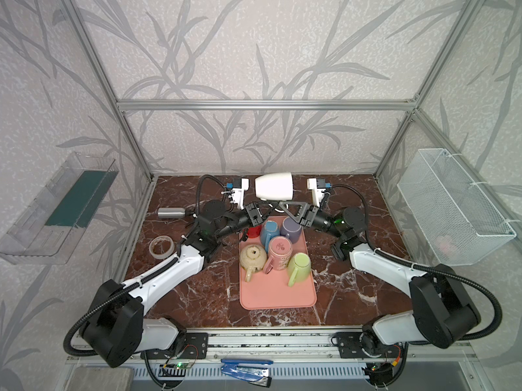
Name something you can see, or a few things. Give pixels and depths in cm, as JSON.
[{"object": "pink plastic tray", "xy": [300, 246], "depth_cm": 98.2}, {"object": "pink mug", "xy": [280, 246], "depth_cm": 85.6}, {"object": "white wire basket", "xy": [445, 220], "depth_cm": 81.7}]
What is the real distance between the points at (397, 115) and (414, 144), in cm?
14.3
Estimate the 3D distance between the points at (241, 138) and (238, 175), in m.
0.205
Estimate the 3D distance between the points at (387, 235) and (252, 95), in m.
0.808
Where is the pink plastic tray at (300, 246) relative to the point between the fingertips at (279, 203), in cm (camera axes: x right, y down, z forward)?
11.7, 18.6, 27.6
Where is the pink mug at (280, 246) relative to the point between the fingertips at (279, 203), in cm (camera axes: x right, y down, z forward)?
2.0, 15.7, 15.0
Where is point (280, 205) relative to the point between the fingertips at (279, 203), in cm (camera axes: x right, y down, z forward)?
0.1, 0.6, -0.9
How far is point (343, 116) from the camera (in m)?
1.041
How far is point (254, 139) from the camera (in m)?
1.126
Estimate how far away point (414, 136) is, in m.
1.017
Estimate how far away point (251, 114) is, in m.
1.027
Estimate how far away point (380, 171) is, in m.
1.242
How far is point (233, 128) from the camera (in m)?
1.080
